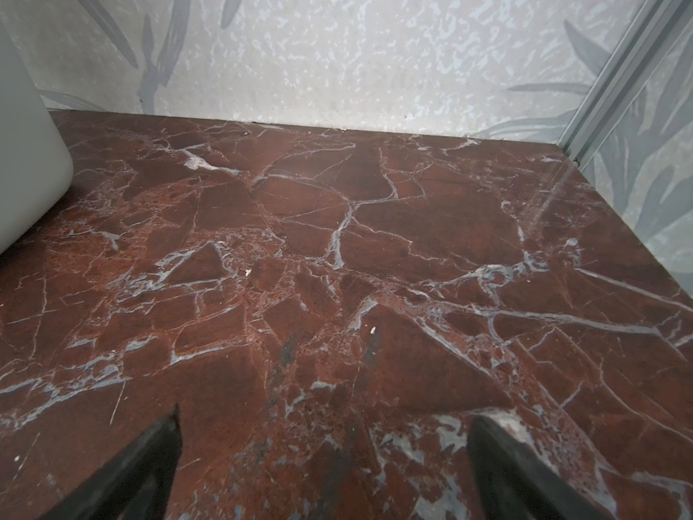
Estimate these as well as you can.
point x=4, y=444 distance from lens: 5.2 in
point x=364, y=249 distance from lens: 9.7 in
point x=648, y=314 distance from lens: 9.3 in
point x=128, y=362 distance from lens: 6.5 in
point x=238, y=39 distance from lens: 13.9 in
